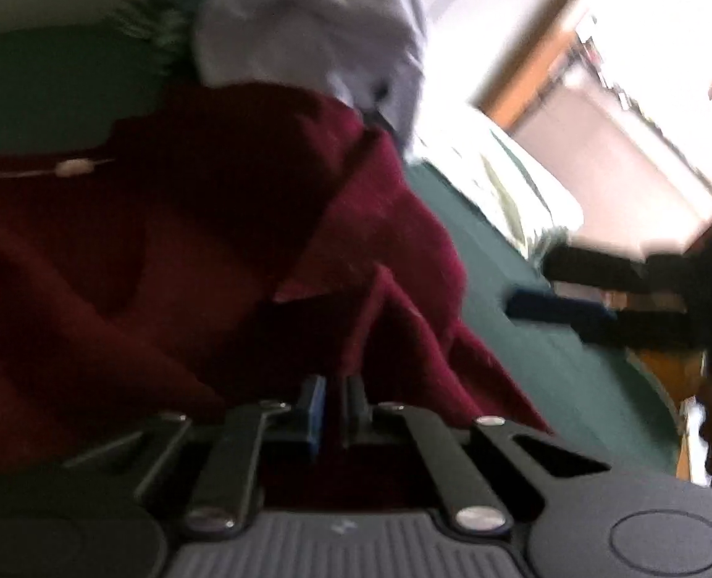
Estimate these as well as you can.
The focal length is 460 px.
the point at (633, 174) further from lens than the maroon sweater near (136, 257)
yes

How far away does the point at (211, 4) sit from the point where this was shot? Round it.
Close to 29 centimetres.

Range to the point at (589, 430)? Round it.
It's about 35 centimetres away.

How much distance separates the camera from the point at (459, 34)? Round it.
I'd say 96 centimetres.

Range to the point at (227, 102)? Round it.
Approximately 30 centimetres.

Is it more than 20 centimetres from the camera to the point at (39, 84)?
yes

